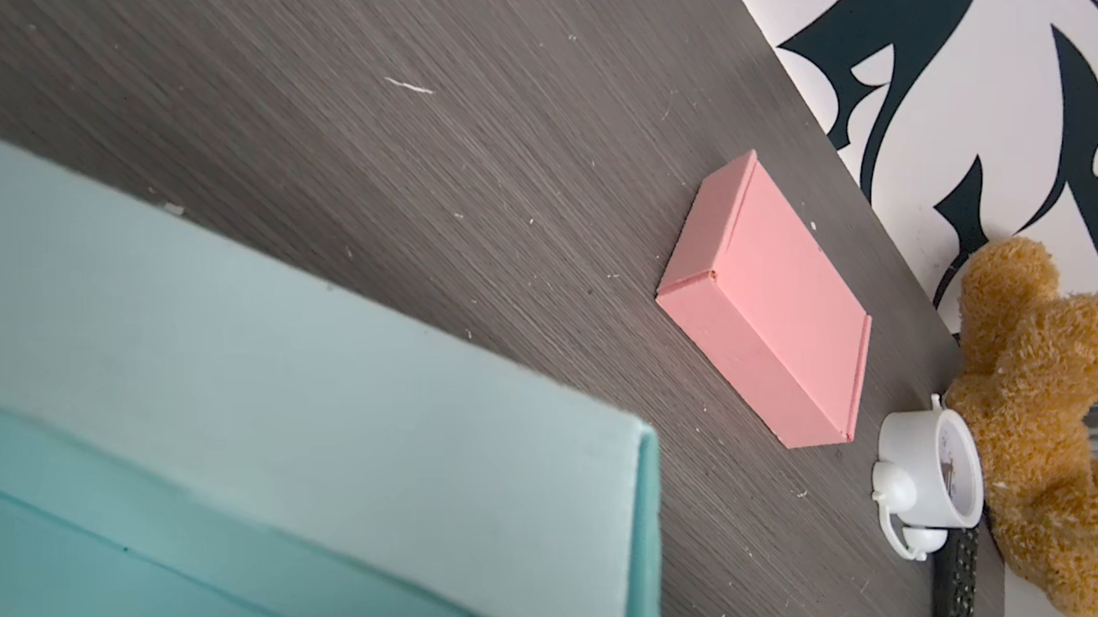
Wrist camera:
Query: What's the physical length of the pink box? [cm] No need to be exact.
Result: 16 cm.
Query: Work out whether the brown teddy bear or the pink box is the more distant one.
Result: The brown teddy bear.
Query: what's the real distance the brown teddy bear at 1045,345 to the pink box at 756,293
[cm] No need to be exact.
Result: 29 cm.
